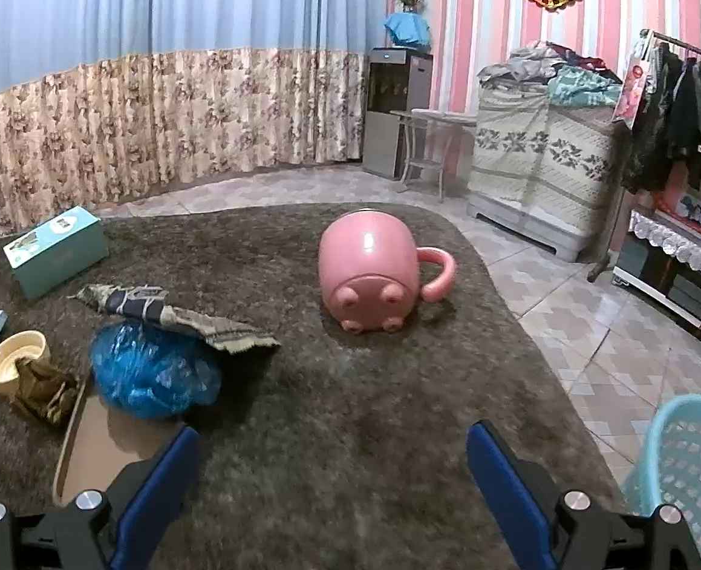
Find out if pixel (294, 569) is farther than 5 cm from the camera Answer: Yes
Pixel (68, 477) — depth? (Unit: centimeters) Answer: Approximately 13.8 cm.
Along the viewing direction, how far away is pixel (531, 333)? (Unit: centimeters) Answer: Around 116.4 cm.
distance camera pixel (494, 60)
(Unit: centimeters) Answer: About 206.8 cm.
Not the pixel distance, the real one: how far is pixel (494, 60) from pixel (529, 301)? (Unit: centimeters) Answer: It comes to 177.7 cm.
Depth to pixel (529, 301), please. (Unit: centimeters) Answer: Looks like 134.1 cm.
